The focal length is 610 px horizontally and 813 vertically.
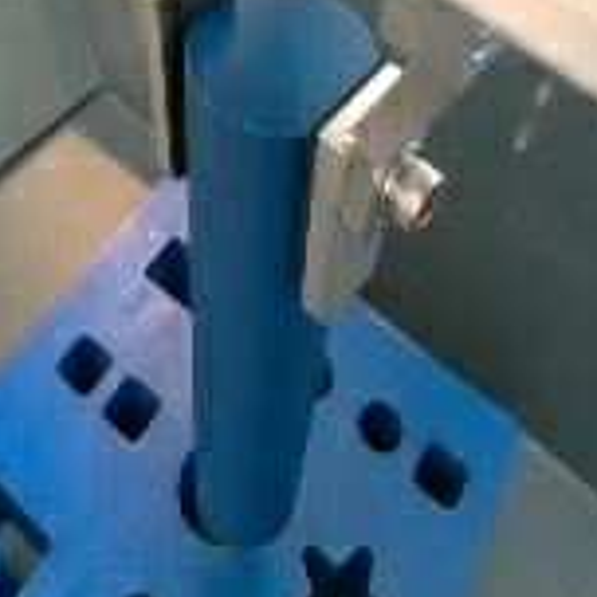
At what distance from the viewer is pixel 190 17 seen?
132mm

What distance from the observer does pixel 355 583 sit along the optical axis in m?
0.301

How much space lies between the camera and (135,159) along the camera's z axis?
0.448 metres

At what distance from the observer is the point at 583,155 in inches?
12.32

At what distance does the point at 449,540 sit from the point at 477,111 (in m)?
0.165

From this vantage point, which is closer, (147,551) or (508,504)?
(147,551)

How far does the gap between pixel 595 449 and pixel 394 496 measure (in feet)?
0.444

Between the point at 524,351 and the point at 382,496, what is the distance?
0.401 feet

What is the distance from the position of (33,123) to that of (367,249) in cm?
38.6

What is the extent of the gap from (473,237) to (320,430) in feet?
0.413

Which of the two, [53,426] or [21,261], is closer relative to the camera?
[53,426]

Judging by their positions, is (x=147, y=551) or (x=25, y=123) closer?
(x=147, y=551)

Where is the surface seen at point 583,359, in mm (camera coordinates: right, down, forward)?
(152, 25, 345)

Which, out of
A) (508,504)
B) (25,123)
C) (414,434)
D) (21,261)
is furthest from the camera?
(25,123)

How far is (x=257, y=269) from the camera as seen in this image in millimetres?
138

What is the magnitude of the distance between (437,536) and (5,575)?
0.652 feet

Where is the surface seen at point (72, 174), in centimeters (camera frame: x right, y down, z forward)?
(-16.5, -6.8, 43.4)

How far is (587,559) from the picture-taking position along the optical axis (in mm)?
345

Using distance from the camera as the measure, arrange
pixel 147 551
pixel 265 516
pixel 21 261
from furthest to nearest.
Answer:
1. pixel 21 261
2. pixel 147 551
3. pixel 265 516

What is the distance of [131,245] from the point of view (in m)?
0.346

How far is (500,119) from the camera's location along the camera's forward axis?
0.328 m

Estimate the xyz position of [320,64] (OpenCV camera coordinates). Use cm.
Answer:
(0.4, -3.6, 12.8)

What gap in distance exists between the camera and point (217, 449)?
0.186 m
